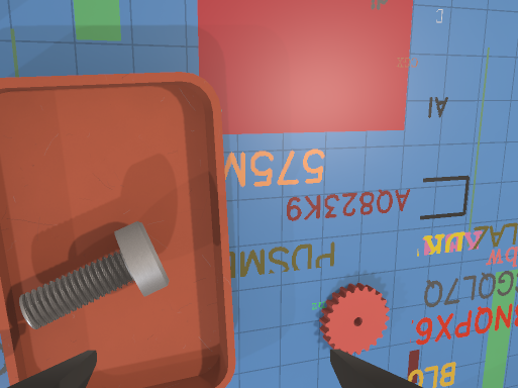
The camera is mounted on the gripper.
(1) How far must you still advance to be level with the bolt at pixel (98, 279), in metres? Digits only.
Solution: 0.083
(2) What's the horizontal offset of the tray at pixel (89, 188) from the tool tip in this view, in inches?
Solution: left 2.7
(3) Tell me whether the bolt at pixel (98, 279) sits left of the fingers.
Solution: Yes
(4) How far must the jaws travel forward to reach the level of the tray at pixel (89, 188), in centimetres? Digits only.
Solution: 10.2
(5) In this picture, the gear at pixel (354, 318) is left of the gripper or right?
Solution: right
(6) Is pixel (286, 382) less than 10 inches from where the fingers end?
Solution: Yes
